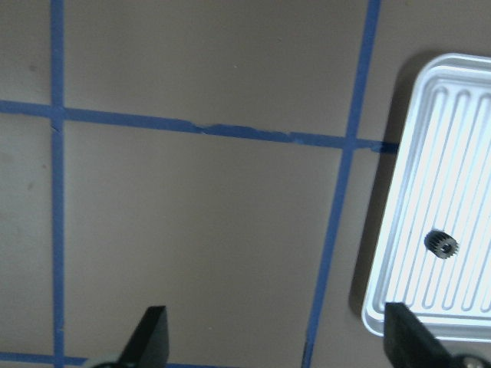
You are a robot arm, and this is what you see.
Compute the up-down displacement of the ribbed metal tray located at column 440, row 187 from the gripper's pointing axis in the gripper frame. Answer in a sentence.
The ribbed metal tray located at column 440, row 187 is 3.7 centimeters up.

am i left of the ribbed metal tray located at column 440, row 187
Yes.

How far to go forward till I'm level with the small dark toothed bearing gear located at column 439, row 241? Answer in a sentence.
The small dark toothed bearing gear located at column 439, row 241 is 15.9 centimeters ahead.

Would the ribbed metal tray located at column 440, row 187 remain out ahead of the end effector after it moves 7.7 centimeters forward?
Yes.

How far to the side of the end effector does the small dark toothed bearing gear located at column 439, row 241 lie? Tell me briefly.
It's 15.9 centimeters to the right.

